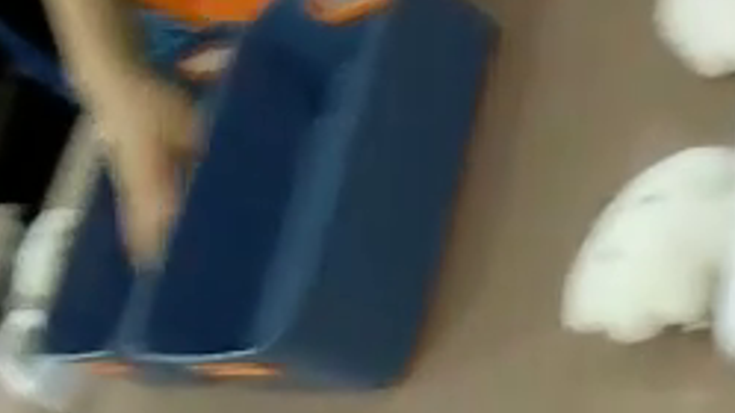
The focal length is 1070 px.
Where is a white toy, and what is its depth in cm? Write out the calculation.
Location: (650, 264)
Endpoints: (628, 341), (675, 155)
Apparent span = sqrt((675 - 628)^2 + (341 - 155)^2) = 192 px
True span: about 8.5 cm
Distance from the camera = focal length * true span / apparent span = 1070 * 8.5 / 192 = 47.4 cm
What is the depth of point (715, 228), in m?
0.435
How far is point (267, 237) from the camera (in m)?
0.779
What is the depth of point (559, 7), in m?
0.649
